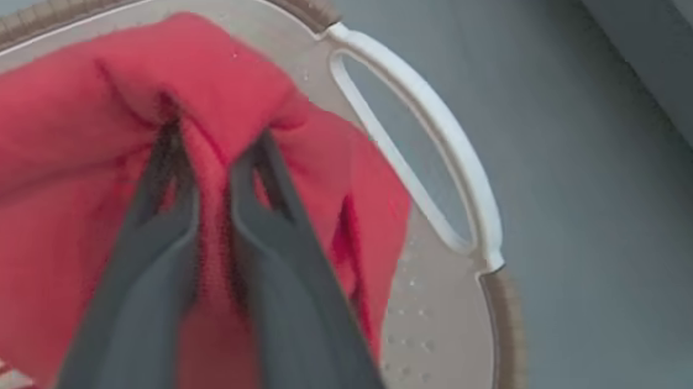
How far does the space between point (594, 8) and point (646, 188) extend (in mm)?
138

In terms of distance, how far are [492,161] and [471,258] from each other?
203 millimetres

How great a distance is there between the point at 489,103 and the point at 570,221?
0.095m

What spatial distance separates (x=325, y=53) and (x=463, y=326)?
0.122 m

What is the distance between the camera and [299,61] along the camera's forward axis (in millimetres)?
262

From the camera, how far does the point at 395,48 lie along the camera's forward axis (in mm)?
436

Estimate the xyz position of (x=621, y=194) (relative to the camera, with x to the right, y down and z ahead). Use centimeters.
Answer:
(19.1, -0.3, 47.1)

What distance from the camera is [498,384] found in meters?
0.246

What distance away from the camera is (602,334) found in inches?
17.46

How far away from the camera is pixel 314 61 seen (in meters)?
0.259

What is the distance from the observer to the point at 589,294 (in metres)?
0.446

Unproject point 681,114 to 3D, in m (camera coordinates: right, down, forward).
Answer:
(0.212, -0.054, 0.424)

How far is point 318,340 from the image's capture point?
0.064 meters

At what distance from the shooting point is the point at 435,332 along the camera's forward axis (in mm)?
277

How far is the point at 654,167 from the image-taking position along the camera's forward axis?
0.483 m

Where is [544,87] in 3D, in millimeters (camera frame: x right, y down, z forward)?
(143, -80, 469)
